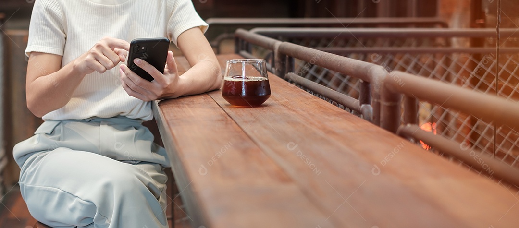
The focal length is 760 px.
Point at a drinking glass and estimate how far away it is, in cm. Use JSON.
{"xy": [246, 82], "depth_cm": 151.1}
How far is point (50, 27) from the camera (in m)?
1.67
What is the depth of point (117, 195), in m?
1.46
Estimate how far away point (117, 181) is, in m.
1.47
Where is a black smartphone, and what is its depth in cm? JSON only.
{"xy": [148, 54], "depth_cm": 150.6}
